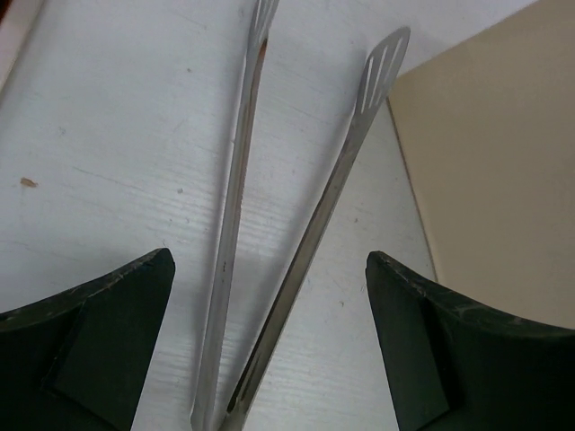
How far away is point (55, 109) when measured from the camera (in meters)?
0.17

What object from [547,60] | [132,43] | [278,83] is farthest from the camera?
[278,83]

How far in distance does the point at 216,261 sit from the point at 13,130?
0.387 feet

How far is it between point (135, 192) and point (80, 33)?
0.283 feet

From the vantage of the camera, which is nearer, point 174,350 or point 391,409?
point 174,350

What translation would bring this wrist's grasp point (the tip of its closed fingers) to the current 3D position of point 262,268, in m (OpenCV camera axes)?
(-0.005, 0.013, 0.062)

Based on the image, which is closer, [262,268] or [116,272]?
[116,272]

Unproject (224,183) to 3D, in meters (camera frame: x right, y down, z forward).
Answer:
(-0.033, -0.021, 0.205)

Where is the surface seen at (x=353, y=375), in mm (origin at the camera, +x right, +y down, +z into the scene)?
(48, 103, 231)

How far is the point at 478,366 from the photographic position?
0.06m

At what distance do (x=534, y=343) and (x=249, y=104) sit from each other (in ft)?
0.64

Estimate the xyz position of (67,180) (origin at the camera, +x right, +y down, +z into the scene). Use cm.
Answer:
(-10.7, -1.9, 17.5)

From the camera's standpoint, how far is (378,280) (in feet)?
0.43

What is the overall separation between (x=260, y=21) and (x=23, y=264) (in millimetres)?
190

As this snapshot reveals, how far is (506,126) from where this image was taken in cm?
18.9

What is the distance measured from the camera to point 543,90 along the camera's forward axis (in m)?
0.17

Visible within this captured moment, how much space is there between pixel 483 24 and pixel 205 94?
10.01 inches

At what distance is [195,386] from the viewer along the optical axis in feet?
0.63

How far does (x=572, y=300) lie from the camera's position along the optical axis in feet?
0.59

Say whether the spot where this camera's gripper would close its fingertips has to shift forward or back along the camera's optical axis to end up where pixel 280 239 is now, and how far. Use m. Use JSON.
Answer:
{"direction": "forward", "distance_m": 0.068}

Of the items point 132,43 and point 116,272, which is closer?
point 116,272

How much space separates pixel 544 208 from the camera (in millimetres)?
182

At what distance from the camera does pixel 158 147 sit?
19.2 centimetres

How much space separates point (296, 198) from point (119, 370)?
14.4 centimetres

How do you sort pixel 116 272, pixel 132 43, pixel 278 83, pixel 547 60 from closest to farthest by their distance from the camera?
pixel 116 272 → pixel 547 60 → pixel 132 43 → pixel 278 83

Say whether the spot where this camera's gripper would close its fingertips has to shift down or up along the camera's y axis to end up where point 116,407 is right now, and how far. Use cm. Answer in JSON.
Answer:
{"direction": "down", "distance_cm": 3.8}

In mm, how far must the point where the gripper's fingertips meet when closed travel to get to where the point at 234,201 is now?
67
